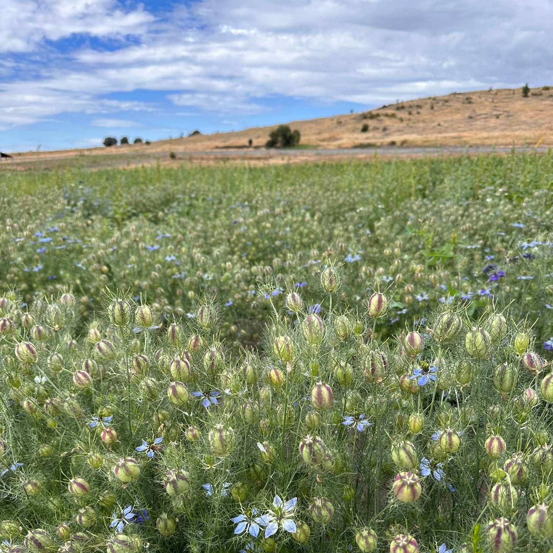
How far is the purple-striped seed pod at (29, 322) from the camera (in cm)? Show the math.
Edges: (28, 312), (28, 329)
Real size ≈ 2.2 cm
Apparent size = 329 - 312 = 17 px
Focal length ≈ 520 px
Depth = focal length * real size / apparent size = 520 * 2.2 / 17 = 67.3 cm
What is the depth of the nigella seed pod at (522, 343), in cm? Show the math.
Edges: (521, 332), (521, 354)
Real size ≈ 2.2 cm
Apparent size = 354 - 332 = 22 px
Depth = focal length * real size / apparent size = 520 * 2.2 / 22 = 52.0 cm
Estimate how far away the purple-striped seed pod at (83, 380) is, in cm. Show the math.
Edges: (72, 379), (92, 379)
Real size ≈ 2.1 cm
Apparent size = 92 - 72 = 20 px
Depth = focal length * real size / apparent size = 520 * 2.1 / 20 = 54.6 cm
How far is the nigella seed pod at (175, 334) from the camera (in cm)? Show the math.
Edges: (174, 323), (174, 346)
Real size ≈ 2.5 cm
Apparent size = 346 - 323 = 23 px
Depth = focal length * real size / apparent size = 520 * 2.5 / 23 = 56.5 cm
